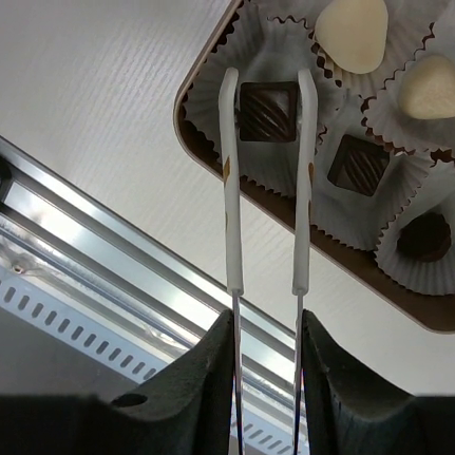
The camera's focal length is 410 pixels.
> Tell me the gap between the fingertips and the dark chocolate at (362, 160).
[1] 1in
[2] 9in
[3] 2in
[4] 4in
[4] 4in
